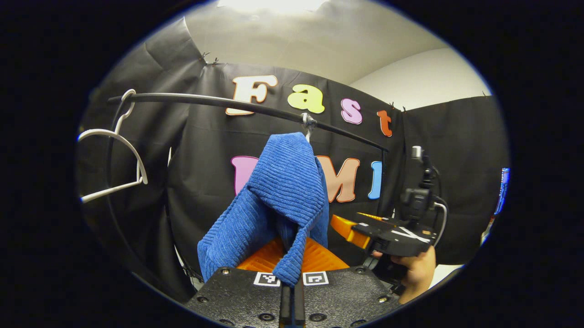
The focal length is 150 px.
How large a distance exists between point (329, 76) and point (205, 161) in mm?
2297

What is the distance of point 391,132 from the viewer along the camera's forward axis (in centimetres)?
93.4

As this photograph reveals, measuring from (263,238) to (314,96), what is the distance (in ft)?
2.913

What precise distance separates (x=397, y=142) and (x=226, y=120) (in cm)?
115.2

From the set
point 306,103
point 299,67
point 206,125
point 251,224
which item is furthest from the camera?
point 299,67

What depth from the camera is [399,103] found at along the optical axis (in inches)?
47.45

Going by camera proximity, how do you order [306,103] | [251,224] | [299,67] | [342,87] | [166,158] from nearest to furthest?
[251,224] < [166,158] < [306,103] < [342,87] < [299,67]

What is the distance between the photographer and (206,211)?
21.85 inches

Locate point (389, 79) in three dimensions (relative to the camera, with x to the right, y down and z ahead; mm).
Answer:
(1349, -1335, 1308)

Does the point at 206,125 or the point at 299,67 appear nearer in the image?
the point at 206,125

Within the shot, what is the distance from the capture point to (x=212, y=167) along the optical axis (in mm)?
593

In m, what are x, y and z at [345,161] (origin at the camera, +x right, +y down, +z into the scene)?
(0.304, -0.029, 0.780)

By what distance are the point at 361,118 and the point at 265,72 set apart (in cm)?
73.1

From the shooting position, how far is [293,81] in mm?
769

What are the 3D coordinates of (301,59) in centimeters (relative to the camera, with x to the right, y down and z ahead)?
(14.0, -169.7, 153.9)

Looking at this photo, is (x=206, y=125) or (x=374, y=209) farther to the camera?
(x=374, y=209)

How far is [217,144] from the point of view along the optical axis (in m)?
0.612

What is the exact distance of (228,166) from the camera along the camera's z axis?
0.621m

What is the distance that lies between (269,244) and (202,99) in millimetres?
237

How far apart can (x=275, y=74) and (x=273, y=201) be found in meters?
0.937

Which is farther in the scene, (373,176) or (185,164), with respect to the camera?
(373,176)

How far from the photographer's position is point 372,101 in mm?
972

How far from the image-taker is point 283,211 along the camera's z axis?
3.86 inches
